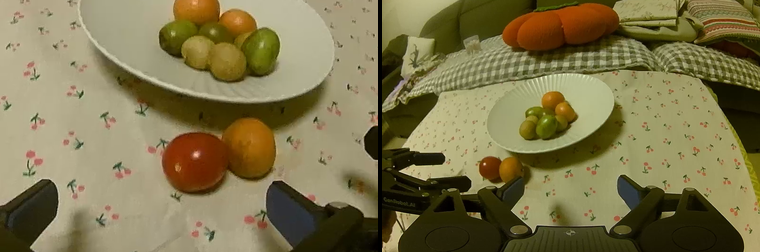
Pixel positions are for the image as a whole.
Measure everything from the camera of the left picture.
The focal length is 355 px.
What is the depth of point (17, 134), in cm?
21.7
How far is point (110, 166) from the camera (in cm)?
20.8
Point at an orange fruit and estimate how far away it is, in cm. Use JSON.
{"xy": [248, 147], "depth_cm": 20.0}
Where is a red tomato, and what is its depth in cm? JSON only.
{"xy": [194, 162], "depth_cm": 19.0}
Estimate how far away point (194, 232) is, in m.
0.185
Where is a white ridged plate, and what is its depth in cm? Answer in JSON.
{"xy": [129, 20], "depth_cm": 28.9}
